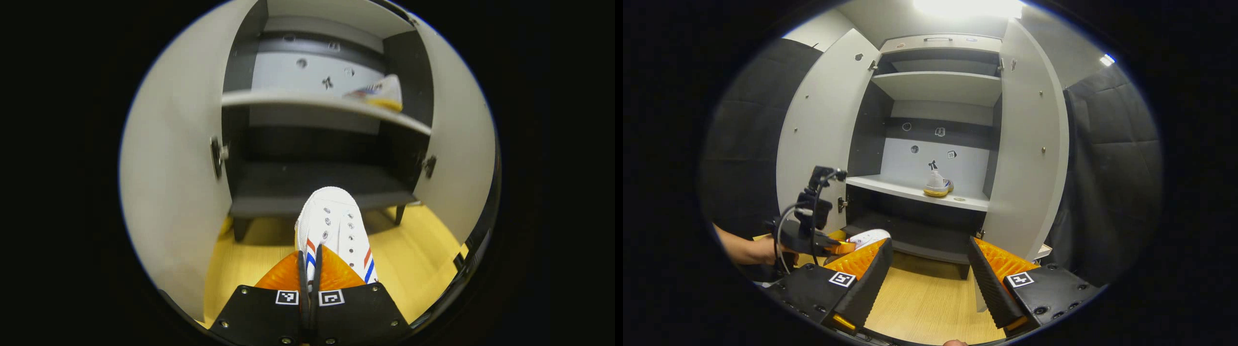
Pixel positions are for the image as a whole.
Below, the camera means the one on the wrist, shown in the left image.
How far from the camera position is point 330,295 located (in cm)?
5.1

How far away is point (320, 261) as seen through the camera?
0.303ft

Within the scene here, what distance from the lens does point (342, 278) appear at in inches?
2.92

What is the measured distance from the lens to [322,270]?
0.084m

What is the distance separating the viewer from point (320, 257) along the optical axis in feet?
0.319
